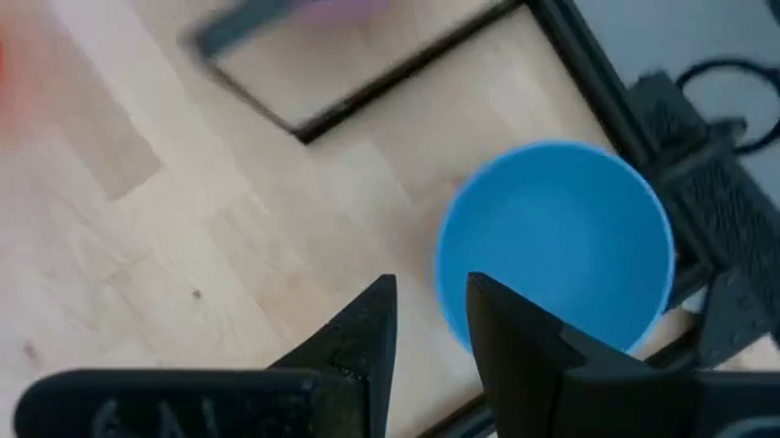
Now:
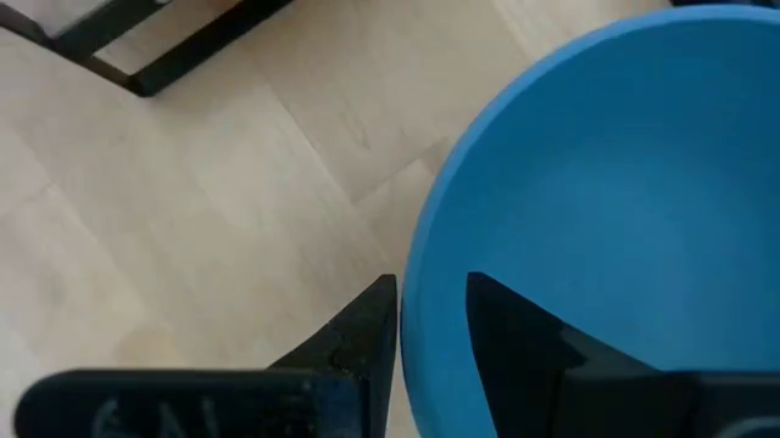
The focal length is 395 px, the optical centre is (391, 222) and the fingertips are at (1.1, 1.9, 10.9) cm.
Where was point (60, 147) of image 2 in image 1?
[257, 170]
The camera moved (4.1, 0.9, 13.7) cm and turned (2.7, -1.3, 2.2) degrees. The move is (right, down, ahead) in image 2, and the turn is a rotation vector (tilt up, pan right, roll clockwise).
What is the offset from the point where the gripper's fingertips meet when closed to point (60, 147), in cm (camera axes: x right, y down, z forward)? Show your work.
Match in image 1: (257, 170)
Lens distortion: small
Without the rotation = (257, 170) rotated by (-2.7, 1.3, -2.2) degrees = (266, 194)
Disparity in x = 266 - 60 = 206 px
Pixels from centre = 266 - 391 = -125 px
Depth = (focal length * move right - pixels from centre * move ahead) / disparity = (395 * 4.1 - (-125) * 13.7) / 206 = (1619.5 - (-1712.5)) / 206 = 3332 / 206 = 16.2 cm
Right of the camera ~ -13.8 cm
Down from the camera ~ -3.1 cm
From the fingertips = (right, down, depth) - fingertips = (-13.8, -3.1, 16.2) - (1.1, 1.9, 10.9) = (-14.9, -5.0, 5.3) cm
Would the fingertips close on that exact spot? no
